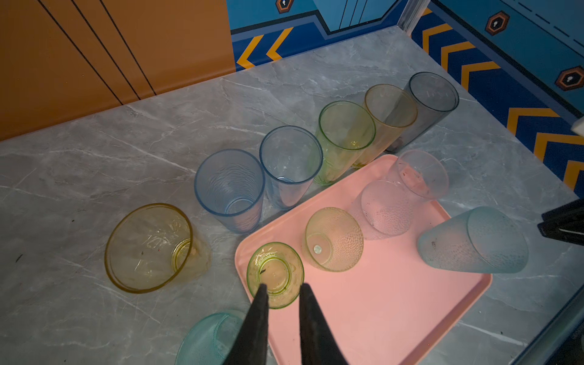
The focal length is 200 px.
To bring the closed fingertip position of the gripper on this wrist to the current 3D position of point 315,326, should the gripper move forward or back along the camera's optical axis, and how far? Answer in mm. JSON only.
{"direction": "back", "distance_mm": 27}

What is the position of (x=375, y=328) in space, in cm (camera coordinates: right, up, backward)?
(13.7, -21.4, -31.3)

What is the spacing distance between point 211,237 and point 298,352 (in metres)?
0.209

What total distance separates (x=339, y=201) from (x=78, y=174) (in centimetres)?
48.4

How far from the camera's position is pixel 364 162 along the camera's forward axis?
40.6cm

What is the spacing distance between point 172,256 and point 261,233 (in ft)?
0.470

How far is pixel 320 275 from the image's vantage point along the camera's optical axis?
0.337 metres

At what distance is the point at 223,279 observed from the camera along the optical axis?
0.325 meters

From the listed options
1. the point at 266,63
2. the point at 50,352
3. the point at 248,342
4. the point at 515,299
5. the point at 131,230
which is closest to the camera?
the point at 248,342

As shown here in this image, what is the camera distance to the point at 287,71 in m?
0.528

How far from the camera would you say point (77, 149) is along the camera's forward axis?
392 mm

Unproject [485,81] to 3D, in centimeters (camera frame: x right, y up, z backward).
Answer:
(55.8, 25.5, -56.8)

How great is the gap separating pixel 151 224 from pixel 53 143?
34.2 centimetres

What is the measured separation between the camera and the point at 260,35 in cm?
49.6

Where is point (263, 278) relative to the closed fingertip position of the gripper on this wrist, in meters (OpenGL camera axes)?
(-0.035, -0.097, -0.230)

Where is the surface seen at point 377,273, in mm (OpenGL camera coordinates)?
(154, -150, -345)

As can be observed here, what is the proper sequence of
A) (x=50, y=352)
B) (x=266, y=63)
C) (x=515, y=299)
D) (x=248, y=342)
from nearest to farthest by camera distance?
(x=248, y=342) < (x=50, y=352) < (x=515, y=299) < (x=266, y=63)

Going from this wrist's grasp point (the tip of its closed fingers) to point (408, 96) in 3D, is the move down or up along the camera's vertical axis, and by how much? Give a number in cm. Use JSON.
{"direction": "up", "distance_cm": 17.5}

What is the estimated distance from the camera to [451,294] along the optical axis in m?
0.342

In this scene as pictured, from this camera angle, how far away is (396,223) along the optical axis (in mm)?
281

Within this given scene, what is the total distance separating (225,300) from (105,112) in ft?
1.430

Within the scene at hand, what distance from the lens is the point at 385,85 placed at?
1.090 feet

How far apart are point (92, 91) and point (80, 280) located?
13.50 inches

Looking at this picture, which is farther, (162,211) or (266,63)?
(266,63)

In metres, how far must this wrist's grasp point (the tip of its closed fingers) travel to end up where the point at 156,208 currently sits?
0.198

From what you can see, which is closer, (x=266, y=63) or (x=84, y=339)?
(x=84, y=339)

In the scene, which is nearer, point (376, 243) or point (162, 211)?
point (162, 211)
